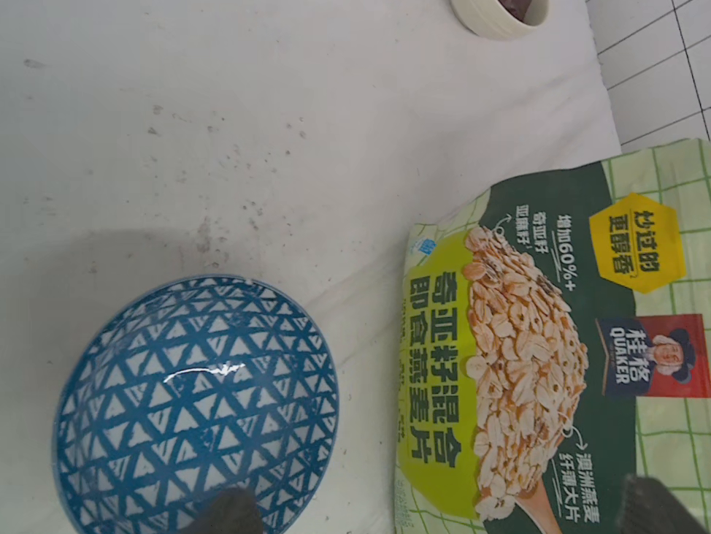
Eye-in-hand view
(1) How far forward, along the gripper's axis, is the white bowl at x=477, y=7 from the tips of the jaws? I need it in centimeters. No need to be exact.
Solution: 41
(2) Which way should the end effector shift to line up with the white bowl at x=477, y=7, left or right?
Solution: right
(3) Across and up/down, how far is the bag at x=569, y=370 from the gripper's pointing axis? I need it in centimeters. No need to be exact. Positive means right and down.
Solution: 8, 9
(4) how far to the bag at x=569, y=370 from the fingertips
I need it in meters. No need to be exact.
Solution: 0.18
